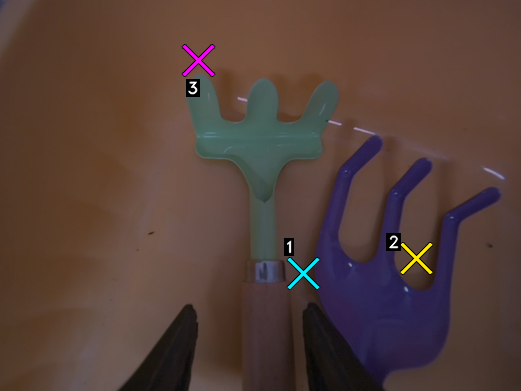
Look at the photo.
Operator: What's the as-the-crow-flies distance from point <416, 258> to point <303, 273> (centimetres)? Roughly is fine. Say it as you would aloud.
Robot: Six centimetres
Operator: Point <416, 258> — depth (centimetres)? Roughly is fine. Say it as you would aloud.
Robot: Twelve centimetres
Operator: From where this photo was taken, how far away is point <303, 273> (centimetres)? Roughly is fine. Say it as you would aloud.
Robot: Twelve centimetres
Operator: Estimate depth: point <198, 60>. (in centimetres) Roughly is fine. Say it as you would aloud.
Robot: Eleven centimetres
